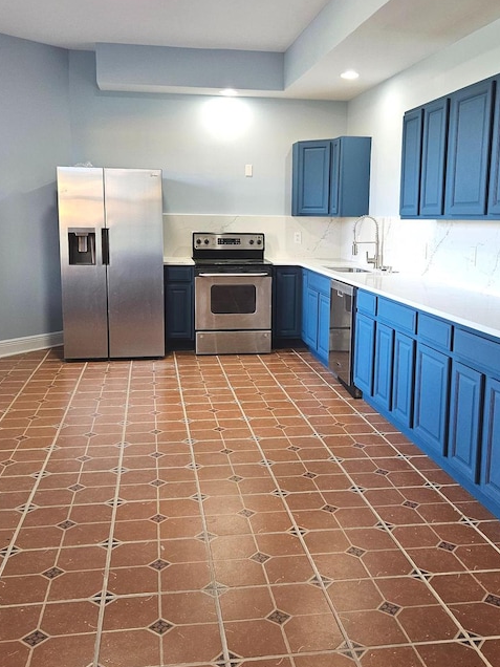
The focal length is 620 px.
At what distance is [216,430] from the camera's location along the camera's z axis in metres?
3.75

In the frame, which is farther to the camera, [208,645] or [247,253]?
[247,253]

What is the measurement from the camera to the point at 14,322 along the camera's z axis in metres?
5.67

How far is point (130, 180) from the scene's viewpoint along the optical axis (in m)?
5.23

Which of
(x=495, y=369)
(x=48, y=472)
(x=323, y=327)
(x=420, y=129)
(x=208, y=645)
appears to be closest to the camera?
(x=208, y=645)

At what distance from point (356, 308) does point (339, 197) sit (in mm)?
1662

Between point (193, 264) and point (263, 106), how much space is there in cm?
182

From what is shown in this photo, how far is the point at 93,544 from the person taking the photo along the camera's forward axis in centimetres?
248

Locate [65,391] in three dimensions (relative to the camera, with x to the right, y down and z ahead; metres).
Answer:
(-1.33, 0.42, 4.55)

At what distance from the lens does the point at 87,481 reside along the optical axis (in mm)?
3041

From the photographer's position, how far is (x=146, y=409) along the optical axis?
4.13 m

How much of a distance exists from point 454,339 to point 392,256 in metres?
2.21

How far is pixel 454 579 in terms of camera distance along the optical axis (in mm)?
2252

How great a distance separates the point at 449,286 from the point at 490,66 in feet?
4.32

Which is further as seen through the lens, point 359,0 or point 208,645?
point 359,0

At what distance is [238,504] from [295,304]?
10.7 ft

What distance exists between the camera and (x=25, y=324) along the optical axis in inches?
227

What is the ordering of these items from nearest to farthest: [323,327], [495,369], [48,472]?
[495,369], [48,472], [323,327]

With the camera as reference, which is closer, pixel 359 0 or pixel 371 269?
pixel 359 0

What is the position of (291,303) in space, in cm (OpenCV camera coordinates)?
(40, -28, 586)

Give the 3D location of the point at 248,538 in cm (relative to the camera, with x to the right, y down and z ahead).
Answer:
(0, 82, 252)

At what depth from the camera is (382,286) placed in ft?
12.9

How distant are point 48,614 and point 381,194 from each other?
4.21 m
